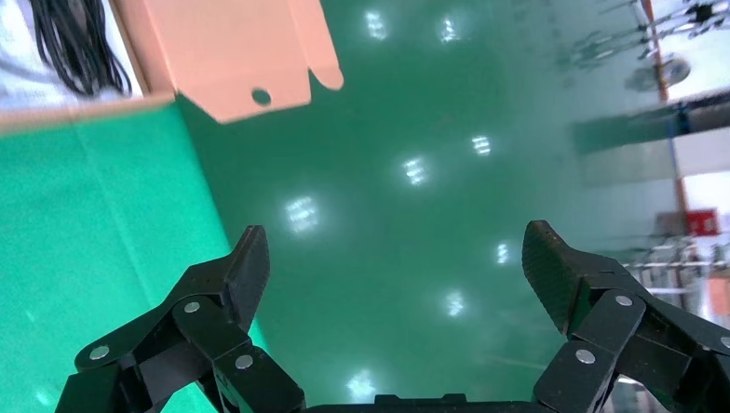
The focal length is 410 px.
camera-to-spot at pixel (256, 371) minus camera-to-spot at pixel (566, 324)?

Around -38 mm, I think.

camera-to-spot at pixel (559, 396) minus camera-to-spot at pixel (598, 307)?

Around -25 mm, I think.

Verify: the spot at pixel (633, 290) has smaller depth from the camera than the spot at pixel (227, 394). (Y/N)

N

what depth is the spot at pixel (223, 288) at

I'd say 108 mm.

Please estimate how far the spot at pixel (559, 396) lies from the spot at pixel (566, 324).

Just about 54 mm.

